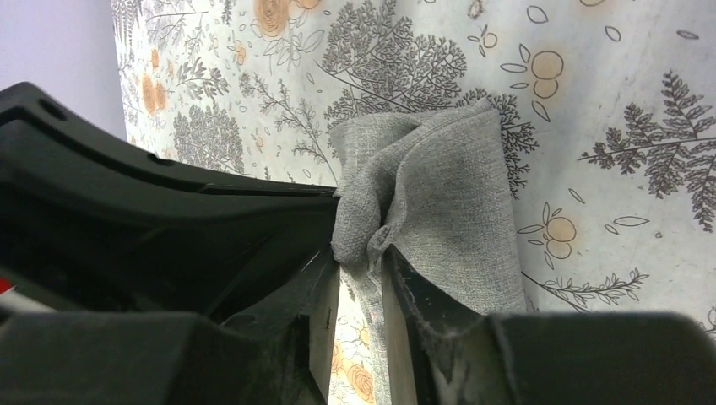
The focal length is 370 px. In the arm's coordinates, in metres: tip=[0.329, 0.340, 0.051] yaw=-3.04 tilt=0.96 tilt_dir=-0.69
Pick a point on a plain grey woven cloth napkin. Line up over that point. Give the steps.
Plain grey woven cloth napkin: pixel (424, 190)
Where the gripper would land: (426, 226)
Gap right in the image ≈ 0.023 m
Gap up in the image ≈ 0.028 m
Image right, in the arm's axes = (cos(yaw), sin(yaw)) = (cos(-3.04), sin(-3.04)) = (-0.995, -0.101)
Image up, in the arm's axes = (-sin(yaw), cos(yaw)) = (0.101, -0.995)
Move = gap right * image right + gap up * image up = 0.023 * (-0.995, -0.101) + 0.028 * (0.101, -0.995) = (-0.020, -0.030) m
Target = tip + move = (0.329, 0.340) + (-0.020, -0.030) = (0.309, 0.310) m
Length of the move = sqrt((-0.020)^2 + (-0.030)^2) = 0.036 m
Already lined up (within 0.02 m)? 0.036 >= 0.02, so no
